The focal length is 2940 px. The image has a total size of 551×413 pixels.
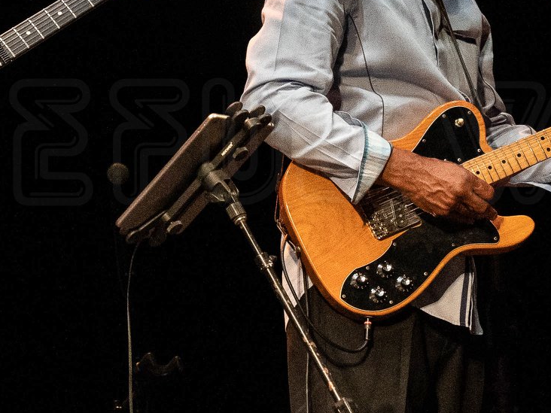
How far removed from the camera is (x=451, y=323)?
7.32 metres

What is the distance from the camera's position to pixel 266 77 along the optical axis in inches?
294

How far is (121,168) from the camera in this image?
9489 millimetres

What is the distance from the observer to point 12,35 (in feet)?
24.6

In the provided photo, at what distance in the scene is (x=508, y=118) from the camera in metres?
8.32

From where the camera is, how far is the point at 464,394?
738 cm

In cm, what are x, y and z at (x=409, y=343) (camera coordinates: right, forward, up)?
(33, 722, -33)

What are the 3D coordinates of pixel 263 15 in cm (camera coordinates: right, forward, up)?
(-3, 776, 50)

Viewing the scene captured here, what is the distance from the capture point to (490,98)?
8.20 meters

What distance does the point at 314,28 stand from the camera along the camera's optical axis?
24.4 feet

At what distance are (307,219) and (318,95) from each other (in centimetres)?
31

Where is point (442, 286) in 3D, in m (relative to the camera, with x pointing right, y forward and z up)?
(0.42, 7.33, -0.20)

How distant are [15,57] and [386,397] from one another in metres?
1.34

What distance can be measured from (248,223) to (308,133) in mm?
720

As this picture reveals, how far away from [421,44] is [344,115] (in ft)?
1.04

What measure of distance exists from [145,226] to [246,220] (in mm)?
312

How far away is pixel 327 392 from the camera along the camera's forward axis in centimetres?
701

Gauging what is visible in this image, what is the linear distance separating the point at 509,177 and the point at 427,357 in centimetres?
60
